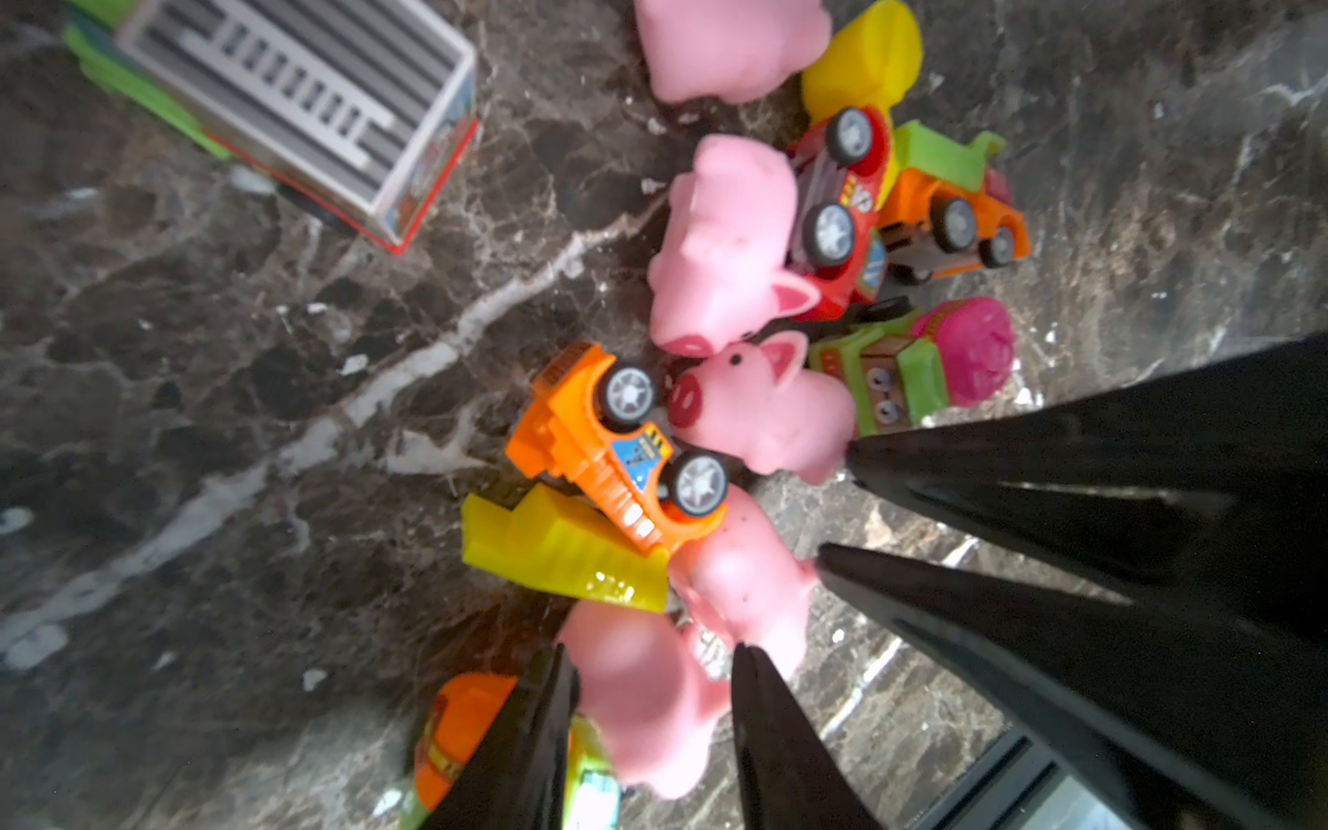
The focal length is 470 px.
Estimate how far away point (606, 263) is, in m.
0.113
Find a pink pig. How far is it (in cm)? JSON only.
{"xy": [721, 281], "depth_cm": 9.3}
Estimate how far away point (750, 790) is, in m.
0.083
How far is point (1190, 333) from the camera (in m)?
0.246
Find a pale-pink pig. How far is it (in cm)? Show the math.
Location: (740, 580)
Edges: (717, 634), (787, 548)
Size in the image = sqrt((787 - 717)^2 + (634 - 548)^2) = 111 px
Actual size: about 2.5 cm
Depth = focal length * actual size / size in the image = 470 * 2.5 / 111 = 10.6 cm
